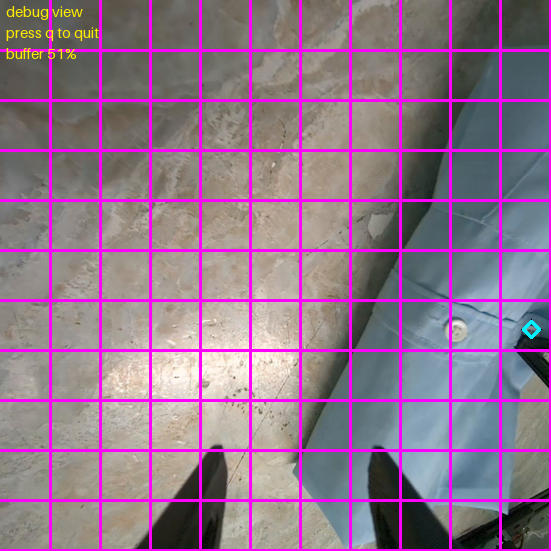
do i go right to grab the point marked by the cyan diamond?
Yes

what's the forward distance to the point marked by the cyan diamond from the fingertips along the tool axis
14.6 centimeters

